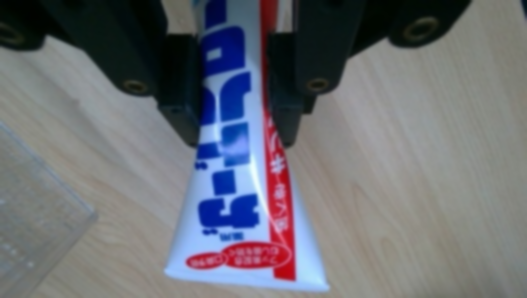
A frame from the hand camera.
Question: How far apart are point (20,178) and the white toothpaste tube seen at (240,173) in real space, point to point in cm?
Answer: ~13.8cm

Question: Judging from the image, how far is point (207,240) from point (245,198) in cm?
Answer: ~1.7cm

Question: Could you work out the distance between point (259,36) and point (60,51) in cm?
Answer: ~12.4cm

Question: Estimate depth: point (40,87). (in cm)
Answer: ~14.8cm

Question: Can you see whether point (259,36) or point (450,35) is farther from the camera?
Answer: point (450,35)

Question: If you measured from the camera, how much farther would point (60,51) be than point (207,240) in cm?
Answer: ~6.4cm

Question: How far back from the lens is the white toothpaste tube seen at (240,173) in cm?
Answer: ~7.9cm

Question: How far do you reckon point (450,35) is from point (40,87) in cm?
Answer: ~23.0cm

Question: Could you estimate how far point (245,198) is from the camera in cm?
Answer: ~7.9cm

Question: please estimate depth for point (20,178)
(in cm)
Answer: ~14.2cm

